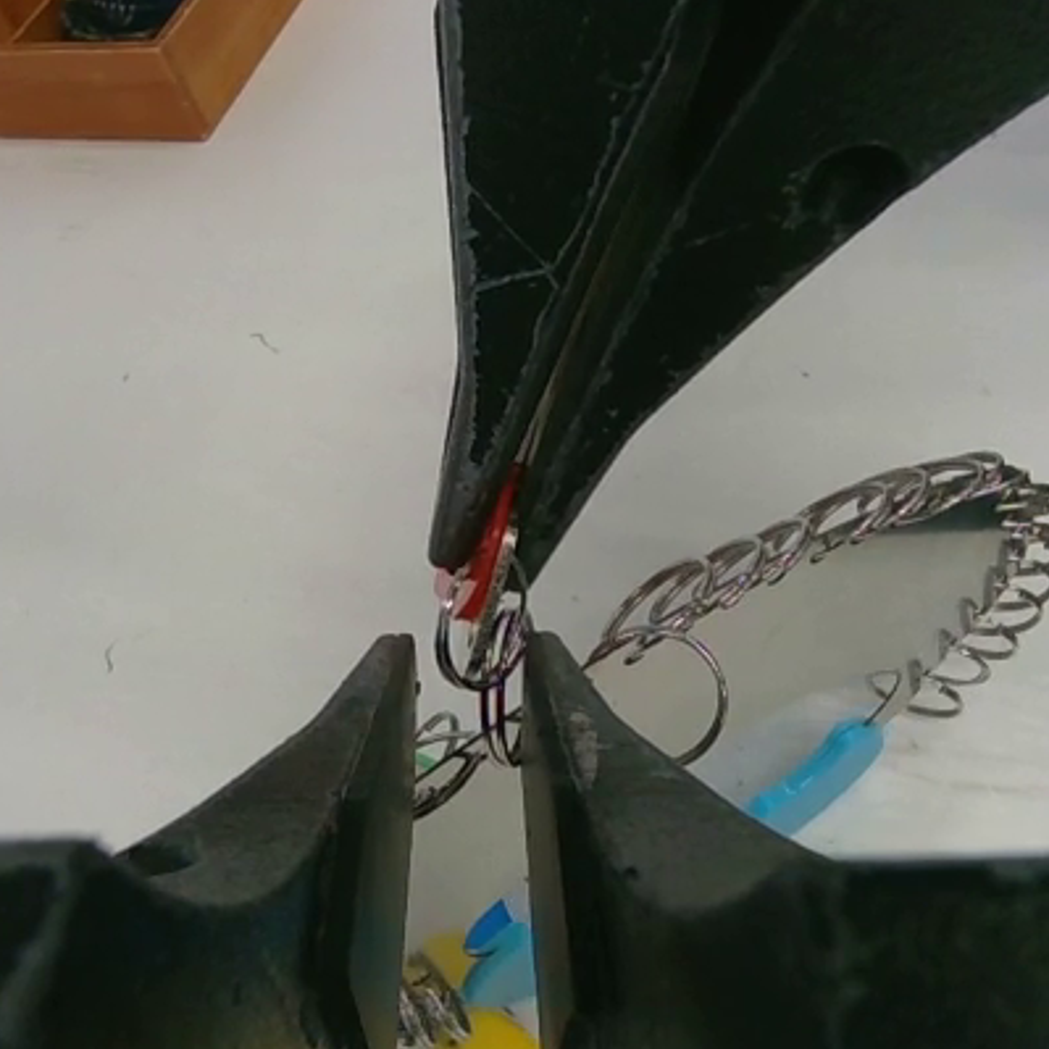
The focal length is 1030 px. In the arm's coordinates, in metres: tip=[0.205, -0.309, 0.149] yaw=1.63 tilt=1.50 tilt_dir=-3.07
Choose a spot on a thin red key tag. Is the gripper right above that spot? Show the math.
Thin red key tag: at (490, 532)
Spot straight below the gripper: (464, 653)
Gap right in the image ≈ 0.010 m
Gap up in the image ≈ 0.000 m
Image right, in the arm's axes = (cos(yaw), sin(yaw)) = (cos(1.63), sin(1.63)) = (-0.059, 0.998)
Image up, in the arm's axes = (-sin(yaw), cos(yaw)) = (-0.998, -0.059)
Move = gap right × image right + gap up × image up = 0.010 × (-0.059, 0.998) + 0.000 × (-0.998, -0.059) = (-0.001, 0.010) m
Target = tip + move = (0.205, -0.309) + (-0.001, 0.010) = (0.204, -0.299) m
Length of the move = √((-0.001)² + 0.010²) = 0.010 m
Lined up (within 0.02 m)? 0.010 < 0.02, so yes
